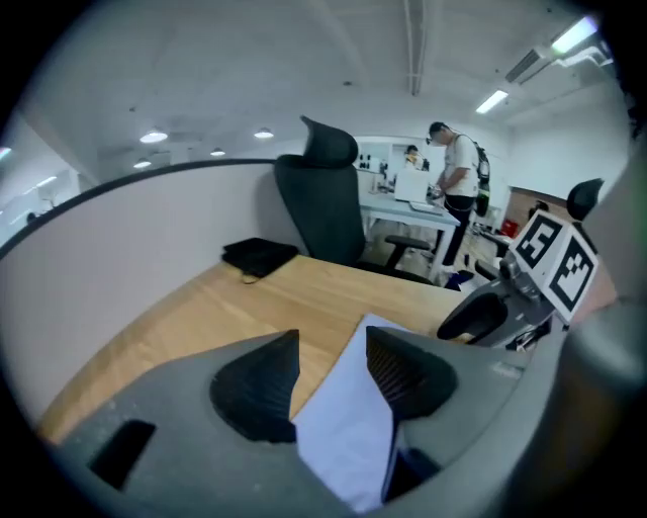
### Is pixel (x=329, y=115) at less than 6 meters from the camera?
Yes

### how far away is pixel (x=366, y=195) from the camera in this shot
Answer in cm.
137.2 centimeters

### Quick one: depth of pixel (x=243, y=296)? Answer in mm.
251 millimeters

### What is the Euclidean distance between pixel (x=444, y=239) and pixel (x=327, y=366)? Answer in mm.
1028 millimeters

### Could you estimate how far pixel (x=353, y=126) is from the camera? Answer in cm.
371.4 centimeters

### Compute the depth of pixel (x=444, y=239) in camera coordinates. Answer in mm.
834 millimeters

